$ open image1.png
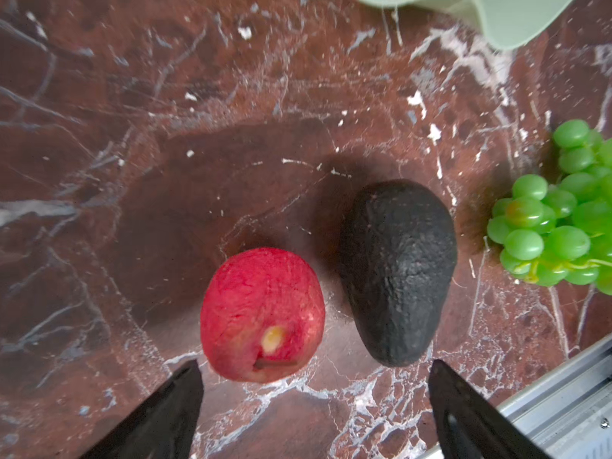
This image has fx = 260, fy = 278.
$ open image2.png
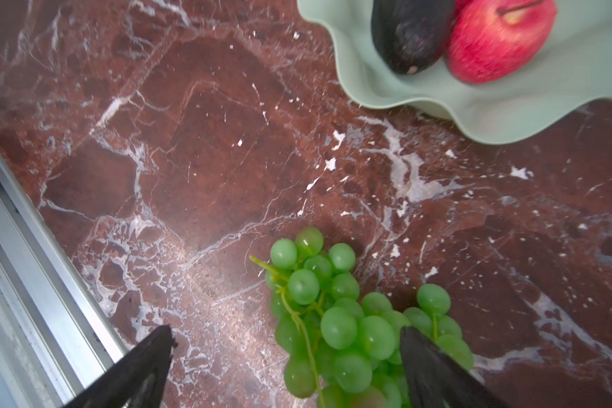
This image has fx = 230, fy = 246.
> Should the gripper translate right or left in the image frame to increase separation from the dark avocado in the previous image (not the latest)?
left
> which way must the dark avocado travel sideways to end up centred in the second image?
left
